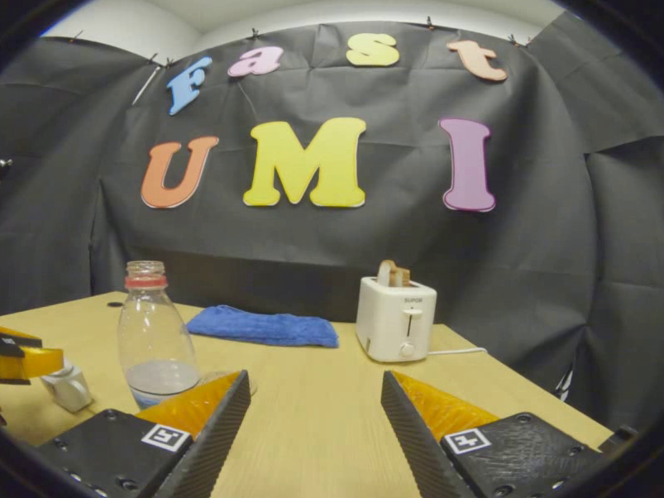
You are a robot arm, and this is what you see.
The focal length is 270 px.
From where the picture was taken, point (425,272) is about 69.2 cm away.
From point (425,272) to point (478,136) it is 48.9 cm.
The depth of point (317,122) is 75.9 cm.
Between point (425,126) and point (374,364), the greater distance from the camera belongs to point (425,126).
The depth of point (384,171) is 71.9 cm.
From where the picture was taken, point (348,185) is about 73.2 cm away.
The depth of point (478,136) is 66.1 cm.
